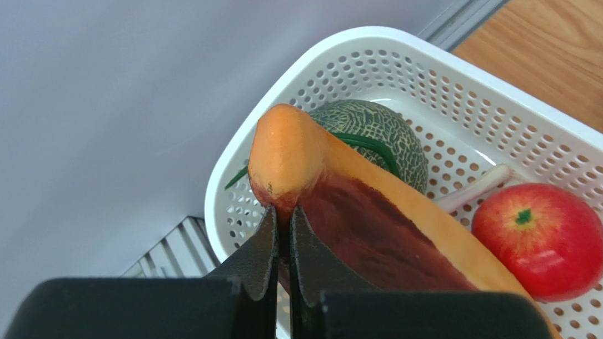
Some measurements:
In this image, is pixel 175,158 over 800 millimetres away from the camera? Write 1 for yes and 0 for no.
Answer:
0
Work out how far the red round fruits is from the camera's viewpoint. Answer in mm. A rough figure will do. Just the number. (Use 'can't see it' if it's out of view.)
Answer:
226
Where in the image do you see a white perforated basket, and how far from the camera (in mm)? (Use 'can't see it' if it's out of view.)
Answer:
459,65, 262 millimetres
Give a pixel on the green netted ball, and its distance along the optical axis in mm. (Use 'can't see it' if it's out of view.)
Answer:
370,127, 245 millimetres
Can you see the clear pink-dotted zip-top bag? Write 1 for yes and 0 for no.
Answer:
0
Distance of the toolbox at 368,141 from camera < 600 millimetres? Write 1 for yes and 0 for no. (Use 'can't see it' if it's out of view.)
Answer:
can't see it
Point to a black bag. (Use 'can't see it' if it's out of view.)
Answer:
can't see it
